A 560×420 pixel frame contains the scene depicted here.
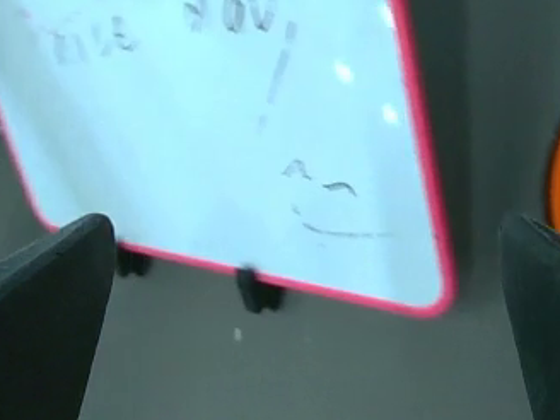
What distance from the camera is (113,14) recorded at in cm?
40.4

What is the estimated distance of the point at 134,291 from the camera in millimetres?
548

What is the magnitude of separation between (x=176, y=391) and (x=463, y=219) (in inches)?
9.74

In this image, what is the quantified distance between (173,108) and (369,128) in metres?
0.143

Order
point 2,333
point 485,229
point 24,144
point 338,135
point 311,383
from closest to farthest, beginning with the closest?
point 2,333, point 338,135, point 485,229, point 311,383, point 24,144

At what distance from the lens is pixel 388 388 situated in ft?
1.251

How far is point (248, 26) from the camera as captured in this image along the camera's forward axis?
33.3 centimetres

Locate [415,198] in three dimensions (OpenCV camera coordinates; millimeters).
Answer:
(64, -5, 312)

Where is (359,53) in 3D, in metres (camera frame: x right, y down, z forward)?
(0.036, -0.070, 0.295)

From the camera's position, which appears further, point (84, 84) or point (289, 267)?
point (84, 84)

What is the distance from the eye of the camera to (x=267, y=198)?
383 mm

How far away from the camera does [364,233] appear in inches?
13.56

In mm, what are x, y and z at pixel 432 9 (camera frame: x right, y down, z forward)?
(97, -126, 407)

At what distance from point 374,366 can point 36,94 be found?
31.9 cm

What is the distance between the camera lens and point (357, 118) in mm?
313

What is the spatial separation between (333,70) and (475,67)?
11.5 centimetres

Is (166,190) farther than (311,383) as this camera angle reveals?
Yes

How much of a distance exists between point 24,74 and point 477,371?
38.2cm

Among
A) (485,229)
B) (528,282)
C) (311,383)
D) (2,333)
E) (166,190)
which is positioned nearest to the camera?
(2,333)

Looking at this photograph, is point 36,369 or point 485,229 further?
point 485,229

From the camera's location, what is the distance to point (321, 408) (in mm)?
409

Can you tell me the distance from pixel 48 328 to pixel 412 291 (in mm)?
247

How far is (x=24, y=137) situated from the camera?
554 mm
